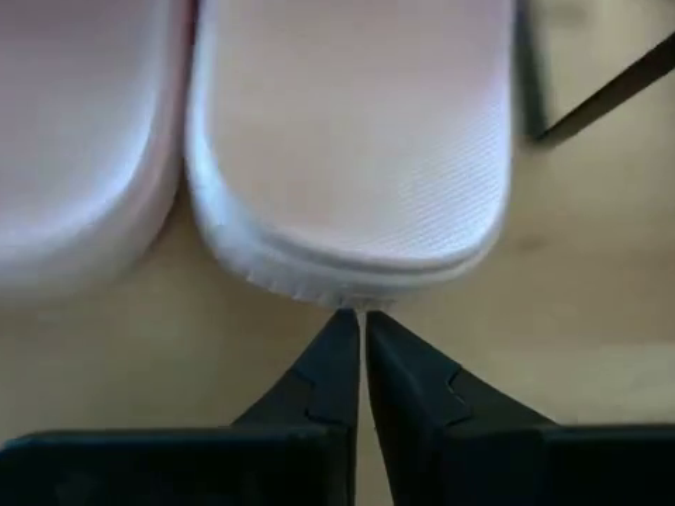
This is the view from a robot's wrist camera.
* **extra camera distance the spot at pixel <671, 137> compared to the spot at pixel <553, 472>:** 13.9 cm
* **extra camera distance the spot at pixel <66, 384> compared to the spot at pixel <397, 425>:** 4.3 cm
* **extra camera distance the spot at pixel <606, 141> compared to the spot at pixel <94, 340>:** 4.4 cm
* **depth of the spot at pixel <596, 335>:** 15.1 cm
